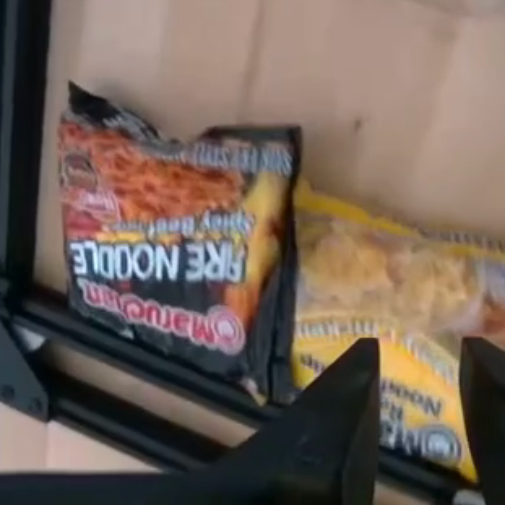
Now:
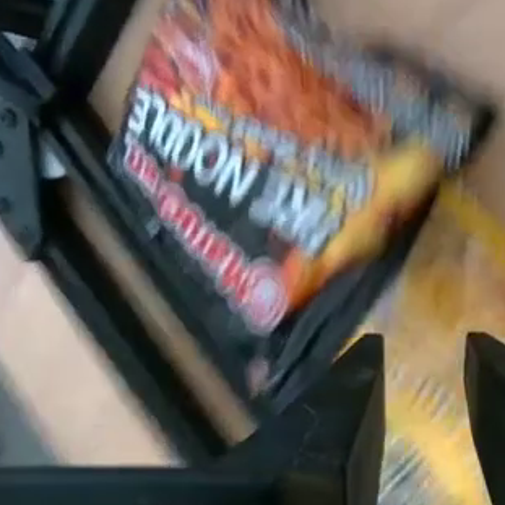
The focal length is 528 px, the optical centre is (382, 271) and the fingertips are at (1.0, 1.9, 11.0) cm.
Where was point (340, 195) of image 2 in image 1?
[236, 235]
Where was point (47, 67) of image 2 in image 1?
out of view
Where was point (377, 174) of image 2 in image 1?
[250, 209]
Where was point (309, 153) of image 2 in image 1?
[204, 220]
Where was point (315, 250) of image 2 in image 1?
[241, 278]
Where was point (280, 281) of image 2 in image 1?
[230, 314]
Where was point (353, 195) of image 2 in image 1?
[244, 230]
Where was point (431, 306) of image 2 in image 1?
[329, 271]
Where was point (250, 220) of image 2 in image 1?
[190, 285]
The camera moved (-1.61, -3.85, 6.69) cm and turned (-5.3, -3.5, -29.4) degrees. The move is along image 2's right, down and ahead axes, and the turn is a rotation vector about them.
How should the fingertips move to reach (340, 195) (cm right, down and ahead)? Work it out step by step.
Same point in image 1: (236, 235)
Lens distortion: small
With the camera's turn undone = (236, 235) rotated by (5.3, 3.5, 29.4) degrees = (315, 129)
Parallax in y = 129 − 195 = -66 px
Pixels from centre = 129 − 271 = -142 px
Depth = (focal length × move down − pixels from centre × move ahead) ÷ parallax = (528 × (-3.85) − (-142) × 6.69) ÷ (-66) = (-2032.8 − (-949.98)) ÷ (-66) = -1082.82 ÷ (-66) = 16.4 cm
Right of the camera = (x − centre x) × depth ÷ focal length = (340 − 382) × 16.4 ÷ 528 = -1.3 cm
Down from the camera = (y − centre y) × depth ÷ focal length = (195 − 271) × 16.4 ÷ 528 = -2.4 cm
From the fingertips = (right, down, depth) − fingertips = (-1.3, -2.4, 16.4) − (1.0, 1.9, 11.0) = (-2.3, -4.3, 5.4) cm
Between the fingers? no
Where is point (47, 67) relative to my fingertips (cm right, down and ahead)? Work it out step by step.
Same point in image 1: out of view, so can't triangulate
Depth ≈ 24.0 cm
Right of the camera ≈ -15.4 cm
Down from the camera ≈ -9.4 cm
From the fingertips = (right, down, depth) − fingertips = (-15.4, -9.4, 24.0) − (1.0, 1.9, 11.0) = (-16.4, -11.3, 13.0) cm
Between the fingers? no
